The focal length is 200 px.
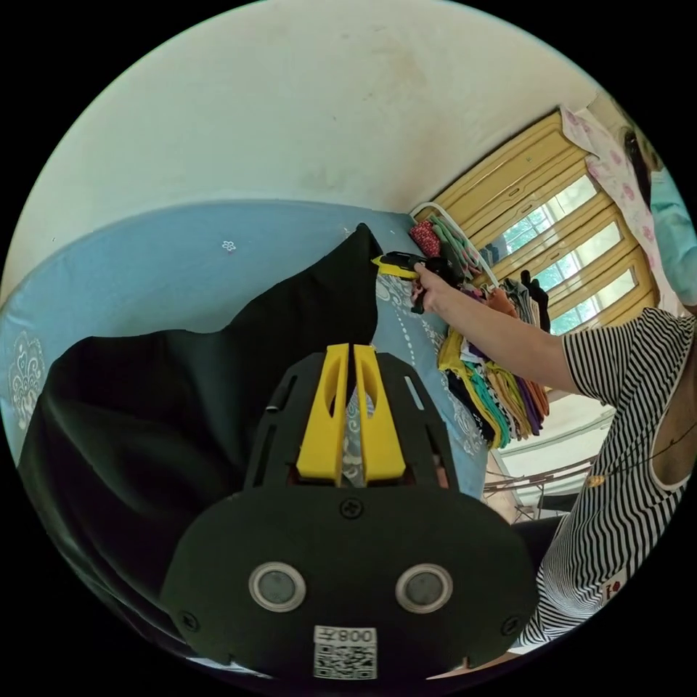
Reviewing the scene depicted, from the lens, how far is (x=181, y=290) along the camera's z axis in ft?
0.724

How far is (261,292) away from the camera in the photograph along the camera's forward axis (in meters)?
0.307

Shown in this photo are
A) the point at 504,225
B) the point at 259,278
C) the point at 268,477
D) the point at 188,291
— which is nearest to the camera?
the point at 268,477

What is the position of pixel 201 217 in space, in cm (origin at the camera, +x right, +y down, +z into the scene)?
(-29.1, -26.7, 27.5)

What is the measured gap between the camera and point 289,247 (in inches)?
15.33

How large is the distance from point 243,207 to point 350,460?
1.822ft

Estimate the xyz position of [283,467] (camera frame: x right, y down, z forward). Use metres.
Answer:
(-0.023, 0.039, 0.061)

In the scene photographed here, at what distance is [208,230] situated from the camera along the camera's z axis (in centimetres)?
27.8

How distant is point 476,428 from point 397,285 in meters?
0.541

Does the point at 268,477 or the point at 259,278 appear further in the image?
the point at 259,278

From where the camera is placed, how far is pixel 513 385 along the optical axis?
0.451m

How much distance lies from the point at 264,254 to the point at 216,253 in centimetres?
9.3

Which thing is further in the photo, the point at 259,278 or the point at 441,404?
the point at 441,404

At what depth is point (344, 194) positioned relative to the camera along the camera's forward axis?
0.625 meters

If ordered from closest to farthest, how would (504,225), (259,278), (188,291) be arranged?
(188,291) < (259,278) < (504,225)

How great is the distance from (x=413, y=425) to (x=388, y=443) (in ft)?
0.042

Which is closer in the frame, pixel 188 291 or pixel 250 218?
pixel 188 291

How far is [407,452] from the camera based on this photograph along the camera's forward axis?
2.60 inches

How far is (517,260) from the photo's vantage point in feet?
3.442

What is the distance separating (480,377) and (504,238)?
1266 mm

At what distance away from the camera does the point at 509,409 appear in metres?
0.472

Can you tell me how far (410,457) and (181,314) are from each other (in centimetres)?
30.4

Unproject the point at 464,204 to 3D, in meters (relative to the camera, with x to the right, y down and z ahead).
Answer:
(0.771, -1.022, 1.025)
